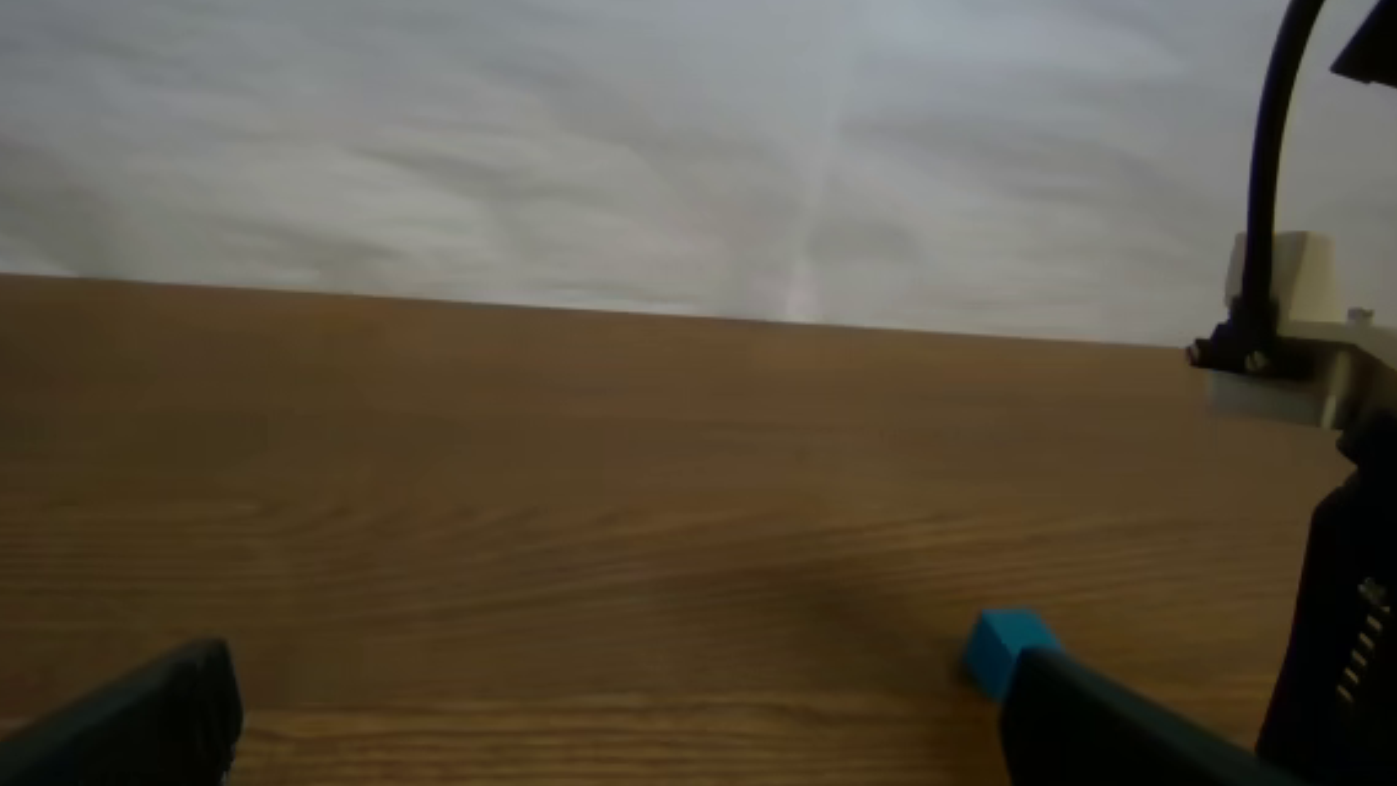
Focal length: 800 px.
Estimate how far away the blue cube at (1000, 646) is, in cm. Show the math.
True size ~ 3.9 cm
Opposite edges: (971, 674), (1036, 614)
Apparent size = sqrt((1036 - 971)**2 + (674 - 614)**2) = 88 px
Distance = focal length * true size / apparent size = 800 * 3.9 / 88 = 35.5 cm
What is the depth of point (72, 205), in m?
0.56
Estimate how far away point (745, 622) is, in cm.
36.1
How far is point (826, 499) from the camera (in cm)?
45.6
